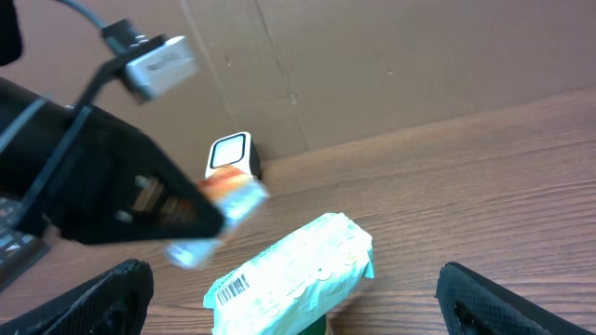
Input: Who's closer to the camera, the spot at pixel <57, 24> or the spot at pixel <578, 298>?
Output: the spot at pixel <578, 298>
Input: Compare the spot at pixel <34, 102> with the spot at pixel <257, 297>: which one is closer to the camera?
Output: the spot at pixel <34, 102>
Input: How far would I have to move to get from the spot at pixel <57, 24> to the spot at pixel <285, 50> in a straight line?
Output: 19.5 in
Input: Which is farther away in this picture, the spot at pixel <285, 50> or the spot at pixel <193, 194>?
Output: the spot at pixel <285, 50>
Input: Camera distance of the spot at pixel <363, 27>?
Output: 20.4 in
